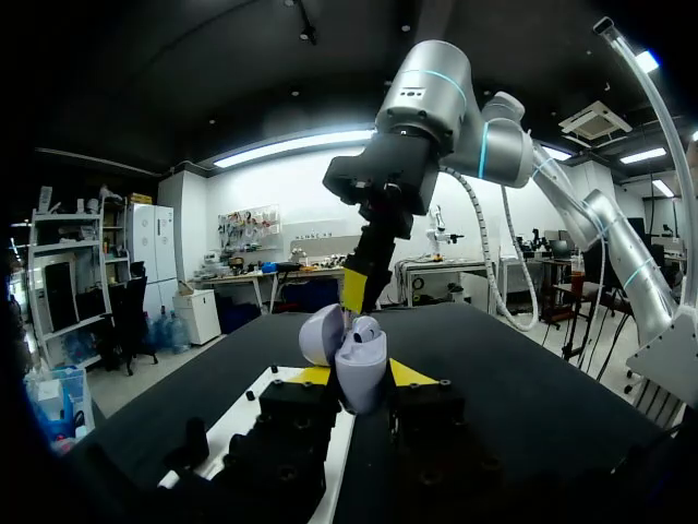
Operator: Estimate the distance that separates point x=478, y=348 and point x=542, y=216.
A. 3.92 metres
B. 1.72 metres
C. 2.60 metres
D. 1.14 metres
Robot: A
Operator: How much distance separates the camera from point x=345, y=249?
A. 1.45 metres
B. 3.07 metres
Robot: B
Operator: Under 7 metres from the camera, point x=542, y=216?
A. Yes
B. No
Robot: A
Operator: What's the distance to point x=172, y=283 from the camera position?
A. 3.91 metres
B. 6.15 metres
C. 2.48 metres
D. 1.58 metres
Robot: C
